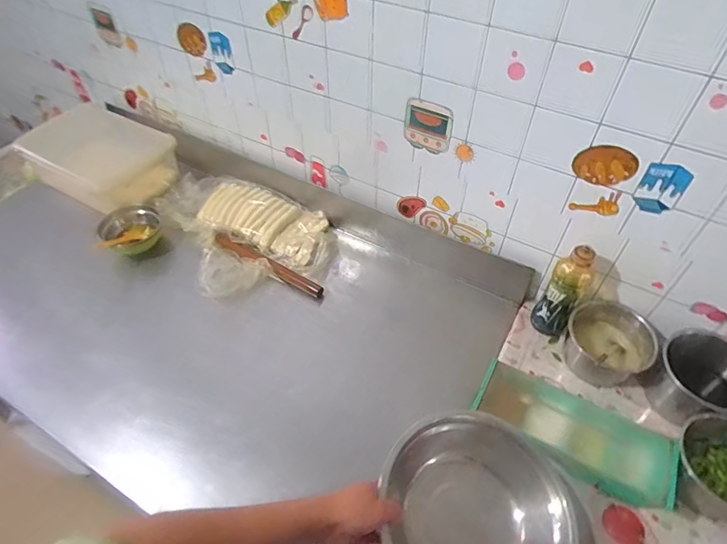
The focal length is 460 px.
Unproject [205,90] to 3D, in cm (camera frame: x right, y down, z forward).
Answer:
(-38.0, -43.7, 111.2)

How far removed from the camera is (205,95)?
112.0cm

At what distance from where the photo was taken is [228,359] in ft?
3.051

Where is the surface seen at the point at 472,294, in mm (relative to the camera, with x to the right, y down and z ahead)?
(264, 54, 1122)

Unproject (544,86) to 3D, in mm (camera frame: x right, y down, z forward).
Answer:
(275, -282, 701)

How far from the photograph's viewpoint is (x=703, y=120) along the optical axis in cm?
62.6

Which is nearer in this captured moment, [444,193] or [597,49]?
[597,49]

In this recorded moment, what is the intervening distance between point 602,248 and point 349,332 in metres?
0.511

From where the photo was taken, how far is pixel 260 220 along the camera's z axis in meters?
1.130

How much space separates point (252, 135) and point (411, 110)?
0.447 meters

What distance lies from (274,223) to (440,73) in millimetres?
546

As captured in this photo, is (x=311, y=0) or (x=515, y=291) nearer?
(x=311, y=0)

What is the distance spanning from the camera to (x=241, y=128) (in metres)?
1.110

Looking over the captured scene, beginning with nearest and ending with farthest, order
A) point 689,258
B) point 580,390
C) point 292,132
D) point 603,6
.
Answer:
point 603,6, point 689,258, point 580,390, point 292,132

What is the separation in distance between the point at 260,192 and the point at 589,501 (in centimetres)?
97.1

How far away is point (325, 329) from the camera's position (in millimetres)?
943

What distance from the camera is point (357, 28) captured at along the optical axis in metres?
0.793

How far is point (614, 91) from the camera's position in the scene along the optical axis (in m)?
0.656

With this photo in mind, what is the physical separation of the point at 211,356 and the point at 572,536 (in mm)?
704

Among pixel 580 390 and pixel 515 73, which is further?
pixel 580 390

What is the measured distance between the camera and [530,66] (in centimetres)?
69.1

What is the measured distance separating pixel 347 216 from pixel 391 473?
67.9 cm

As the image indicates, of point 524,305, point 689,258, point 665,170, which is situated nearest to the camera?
point 665,170
